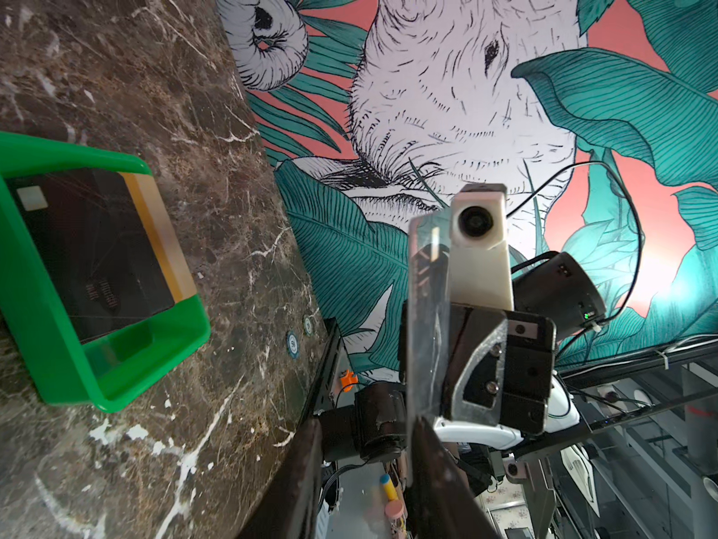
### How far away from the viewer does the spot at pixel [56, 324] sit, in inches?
roughly 5.5in

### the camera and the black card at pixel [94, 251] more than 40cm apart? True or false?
false

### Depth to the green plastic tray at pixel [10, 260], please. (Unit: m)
roughly 0.138m

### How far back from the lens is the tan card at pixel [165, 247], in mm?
roughly 211mm

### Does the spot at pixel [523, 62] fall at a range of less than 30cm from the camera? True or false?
false

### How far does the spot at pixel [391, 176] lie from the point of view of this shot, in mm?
roughly 652mm

